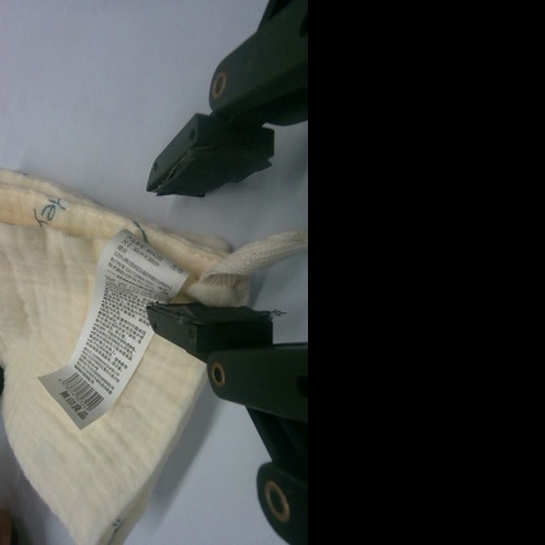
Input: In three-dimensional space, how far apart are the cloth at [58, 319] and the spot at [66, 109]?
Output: approx 11.1 cm
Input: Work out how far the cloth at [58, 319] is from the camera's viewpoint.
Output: It's roughly 15.8 cm from the lens.
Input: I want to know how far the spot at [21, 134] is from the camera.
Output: 15.6 cm.
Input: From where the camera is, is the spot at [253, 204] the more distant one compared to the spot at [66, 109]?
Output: no
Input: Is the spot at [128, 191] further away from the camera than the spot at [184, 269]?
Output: yes
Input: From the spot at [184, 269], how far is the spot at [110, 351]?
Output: approx 6.7 cm
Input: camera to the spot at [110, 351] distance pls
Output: 13.6 cm, roughly.
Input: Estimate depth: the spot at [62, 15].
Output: About 13.4 cm.
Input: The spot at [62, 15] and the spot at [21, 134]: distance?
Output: 6.0 cm
